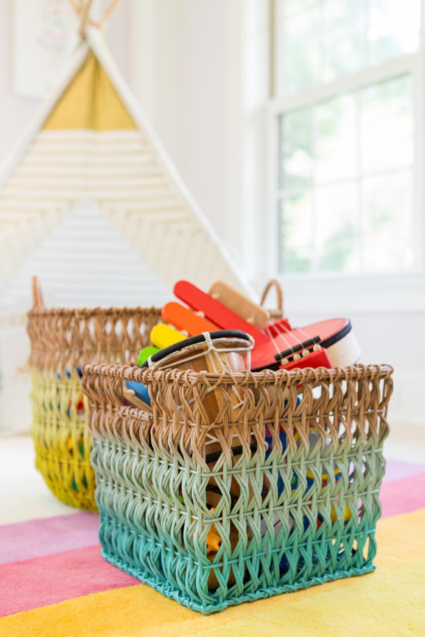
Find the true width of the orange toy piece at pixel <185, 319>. 3.1 centimetres
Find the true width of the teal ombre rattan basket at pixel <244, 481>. 35.2 centimetres
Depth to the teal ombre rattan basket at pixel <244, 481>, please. 109.5 centimetres
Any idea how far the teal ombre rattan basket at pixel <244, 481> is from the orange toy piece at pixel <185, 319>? 27.8 centimetres
